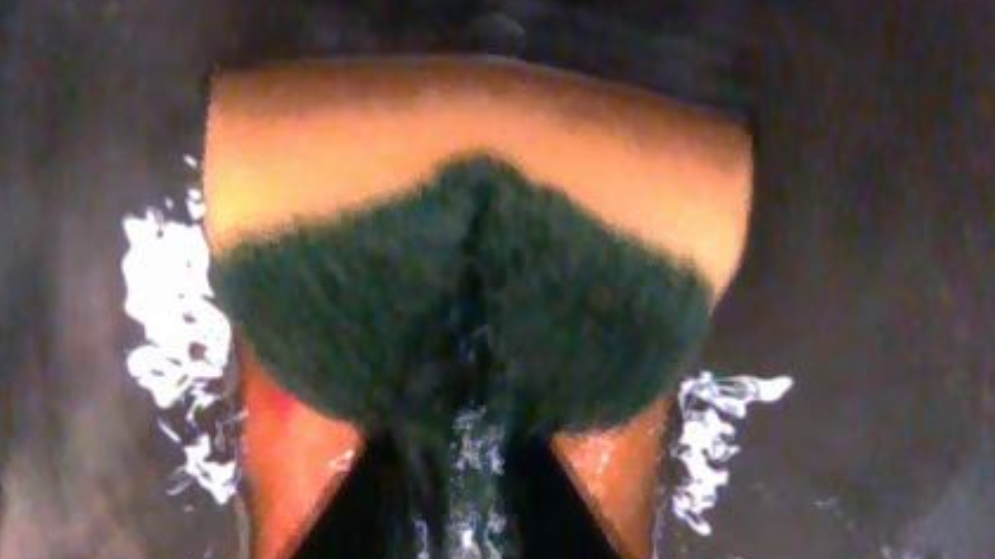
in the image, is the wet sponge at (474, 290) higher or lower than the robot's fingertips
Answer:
Higher.
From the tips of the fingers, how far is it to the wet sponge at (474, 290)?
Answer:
~3.1 cm.
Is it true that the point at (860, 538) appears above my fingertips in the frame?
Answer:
No.
